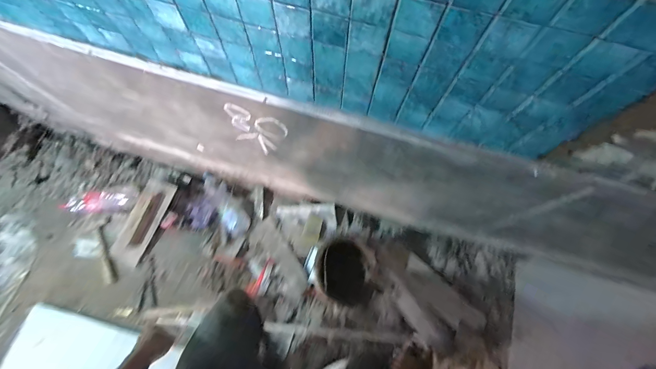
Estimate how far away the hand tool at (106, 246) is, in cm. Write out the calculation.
Edges: (106, 219), (115, 283)
Real size across the view ≈ 26.6 cm
Size in pixels = √((115 - 106)² + (283 - 219)²) = 65 px
Focal length ≈ 310 px
Depth = focal length · real size / size in pixels = 310 · 26.6 / 65 = 126.9 cm
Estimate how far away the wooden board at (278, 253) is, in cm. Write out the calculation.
Edges: (257, 223), (303, 292)
Real size across the view ≈ 34.5 cm
Size in pixels = √((303 - 257)² + (292 - 223)²) = 83 px
Depth = focal length · real size / size in pixels = 310 · 34.5 / 83 = 128.9 cm
